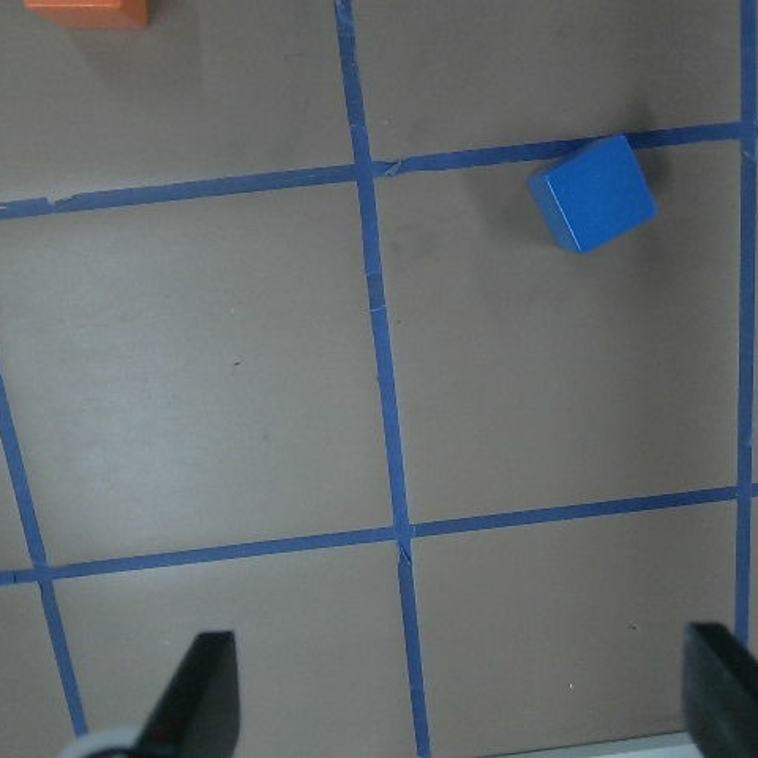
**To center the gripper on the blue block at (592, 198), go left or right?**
Right.

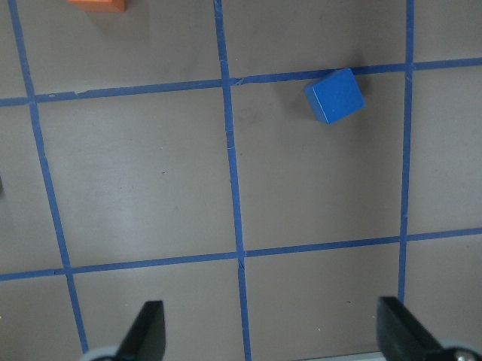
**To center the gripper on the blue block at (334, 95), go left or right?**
Right.

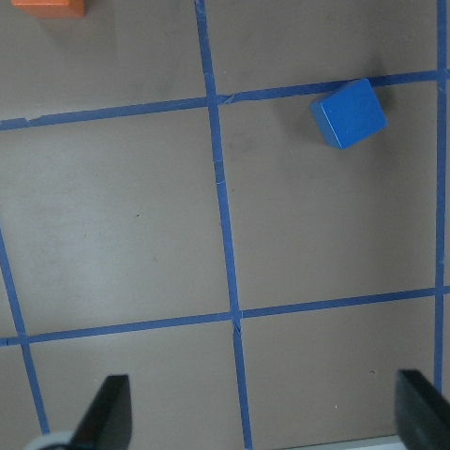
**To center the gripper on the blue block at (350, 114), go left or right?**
Right.

